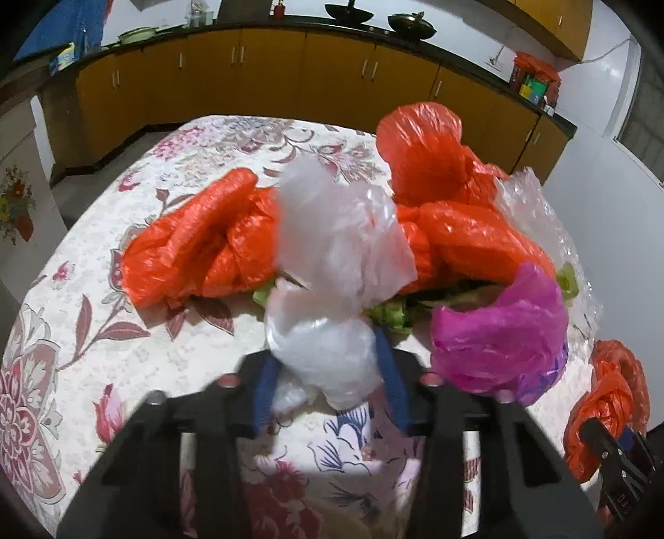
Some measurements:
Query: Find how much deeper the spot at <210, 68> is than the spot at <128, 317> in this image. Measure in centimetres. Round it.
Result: The spot at <210, 68> is 91 centimetres farther back.
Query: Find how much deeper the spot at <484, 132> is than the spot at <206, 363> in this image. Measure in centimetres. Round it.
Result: The spot at <484, 132> is 112 centimetres farther back.
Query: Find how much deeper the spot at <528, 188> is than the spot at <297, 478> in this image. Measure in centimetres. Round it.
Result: The spot at <528, 188> is 4 centimetres farther back.
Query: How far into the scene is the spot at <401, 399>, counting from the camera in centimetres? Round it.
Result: Estimated at 7 centimetres.
